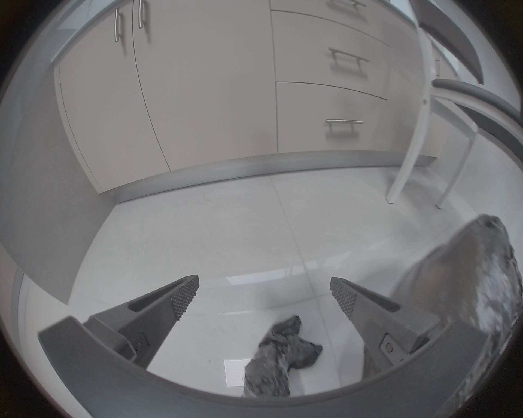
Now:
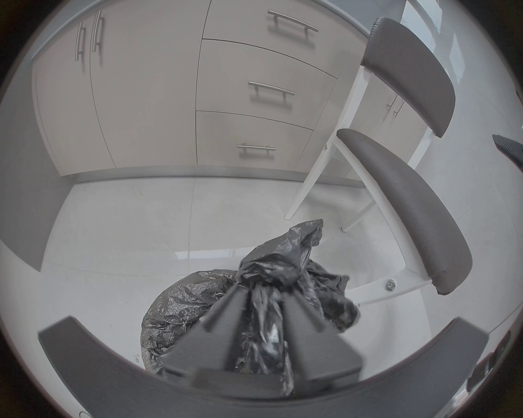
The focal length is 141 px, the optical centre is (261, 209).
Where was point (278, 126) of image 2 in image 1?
[359, 97]
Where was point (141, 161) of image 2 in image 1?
[205, 157]
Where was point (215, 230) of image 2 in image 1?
[325, 227]
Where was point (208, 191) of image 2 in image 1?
[292, 186]
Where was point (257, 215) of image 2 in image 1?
[361, 203]
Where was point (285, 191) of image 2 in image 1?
[371, 177]
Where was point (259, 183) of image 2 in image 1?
[342, 172]
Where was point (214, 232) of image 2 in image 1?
[324, 229]
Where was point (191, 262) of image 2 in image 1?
[310, 276]
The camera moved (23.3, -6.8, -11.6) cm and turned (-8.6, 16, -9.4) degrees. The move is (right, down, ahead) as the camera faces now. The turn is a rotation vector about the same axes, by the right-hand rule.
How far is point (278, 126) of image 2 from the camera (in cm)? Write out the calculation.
Match in image 1: (359, 97)
Lens distortion: too large to triangulate
Depth by eye: about 48.2 cm
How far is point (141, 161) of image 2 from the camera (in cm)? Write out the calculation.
Match in image 1: (205, 157)
Lens distortion: too large to triangulate
Depth by eye: about 44.6 cm
